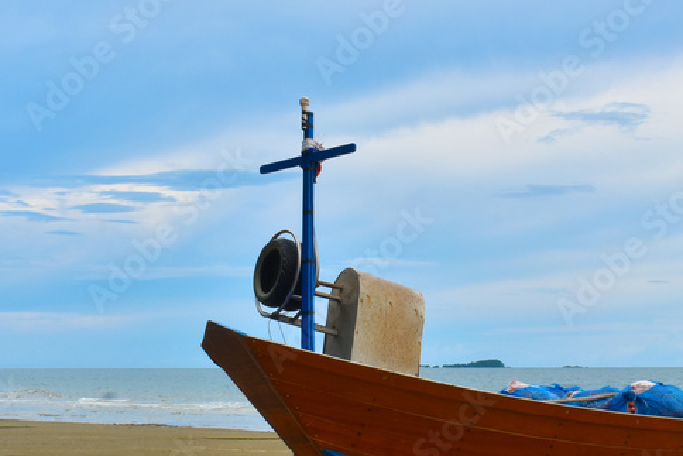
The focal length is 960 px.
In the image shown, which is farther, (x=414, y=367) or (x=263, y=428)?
(x=263, y=428)

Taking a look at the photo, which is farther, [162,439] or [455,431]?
[162,439]

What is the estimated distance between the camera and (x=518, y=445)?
6.31 meters

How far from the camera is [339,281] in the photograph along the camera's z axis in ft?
21.5

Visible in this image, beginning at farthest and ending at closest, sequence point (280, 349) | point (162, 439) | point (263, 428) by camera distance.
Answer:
point (263, 428) > point (162, 439) > point (280, 349)

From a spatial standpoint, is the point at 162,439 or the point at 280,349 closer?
the point at 280,349

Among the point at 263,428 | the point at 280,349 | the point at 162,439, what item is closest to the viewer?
the point at 280,349

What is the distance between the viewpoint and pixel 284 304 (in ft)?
21.2

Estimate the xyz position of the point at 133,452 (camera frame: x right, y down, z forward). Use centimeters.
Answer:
(-474, 520, 2288)

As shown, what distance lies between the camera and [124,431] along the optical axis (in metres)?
30.8

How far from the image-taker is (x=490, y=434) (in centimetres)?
623

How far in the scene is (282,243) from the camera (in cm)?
641

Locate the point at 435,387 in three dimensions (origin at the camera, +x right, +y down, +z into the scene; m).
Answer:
(0.59, 1.01, 6.03)

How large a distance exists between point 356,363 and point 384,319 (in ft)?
1.83

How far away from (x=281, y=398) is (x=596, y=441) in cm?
223

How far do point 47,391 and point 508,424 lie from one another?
3176 inches

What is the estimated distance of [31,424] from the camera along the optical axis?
34.2 meters

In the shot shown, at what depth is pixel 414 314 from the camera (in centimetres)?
657

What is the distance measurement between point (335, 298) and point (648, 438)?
2484 millimetres

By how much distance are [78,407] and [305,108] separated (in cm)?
4726

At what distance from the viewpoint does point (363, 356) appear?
6.27 metres

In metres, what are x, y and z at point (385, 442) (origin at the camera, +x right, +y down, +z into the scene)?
(0.29, 1.38, 6.15)

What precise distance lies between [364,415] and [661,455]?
2.38 m
